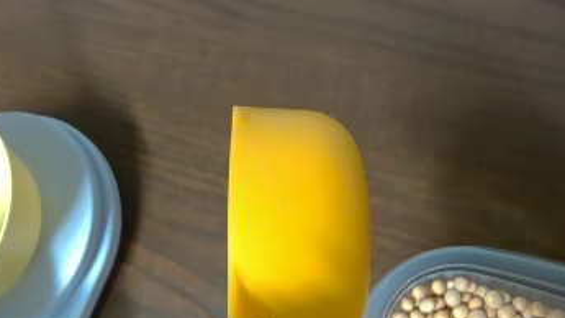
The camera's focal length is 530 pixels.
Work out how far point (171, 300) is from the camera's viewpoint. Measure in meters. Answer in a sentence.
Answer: It's about 0.300 m away.
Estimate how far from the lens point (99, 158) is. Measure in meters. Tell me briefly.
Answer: Close to 0.318 m.
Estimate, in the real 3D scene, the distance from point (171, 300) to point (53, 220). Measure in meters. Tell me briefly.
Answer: Roughly 0.082 m.
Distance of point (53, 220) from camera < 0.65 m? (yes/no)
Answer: Yes
